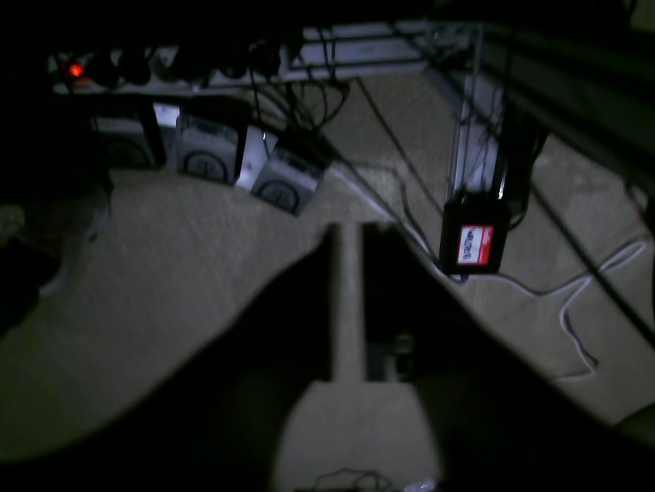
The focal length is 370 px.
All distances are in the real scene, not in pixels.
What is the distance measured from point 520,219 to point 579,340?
39.8cm

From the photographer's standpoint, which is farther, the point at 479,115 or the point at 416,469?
the point at 416,469

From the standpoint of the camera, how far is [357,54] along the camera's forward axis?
1.417 ft

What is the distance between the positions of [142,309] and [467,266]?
62.1cm

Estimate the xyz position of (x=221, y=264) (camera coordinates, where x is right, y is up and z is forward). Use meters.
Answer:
(-0.189, -0.034, 0.687)

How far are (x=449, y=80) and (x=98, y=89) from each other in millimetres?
411

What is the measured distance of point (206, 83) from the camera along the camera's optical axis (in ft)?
1.412

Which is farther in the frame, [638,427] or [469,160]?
[638,427]

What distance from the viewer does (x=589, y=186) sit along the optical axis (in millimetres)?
611

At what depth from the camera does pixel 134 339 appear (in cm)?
80.7

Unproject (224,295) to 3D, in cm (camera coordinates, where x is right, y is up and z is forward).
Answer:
(-19.4, -9.5, 72.5)

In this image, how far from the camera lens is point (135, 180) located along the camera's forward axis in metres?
0.607

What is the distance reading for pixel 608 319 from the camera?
0.772 metres

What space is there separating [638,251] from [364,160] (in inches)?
22.78

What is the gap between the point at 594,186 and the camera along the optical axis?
61.0cm

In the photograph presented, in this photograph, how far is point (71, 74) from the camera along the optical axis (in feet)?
1.449

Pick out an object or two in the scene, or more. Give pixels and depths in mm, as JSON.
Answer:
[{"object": "floor", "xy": [187, 273], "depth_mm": 703}]

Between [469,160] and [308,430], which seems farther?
[308,430]
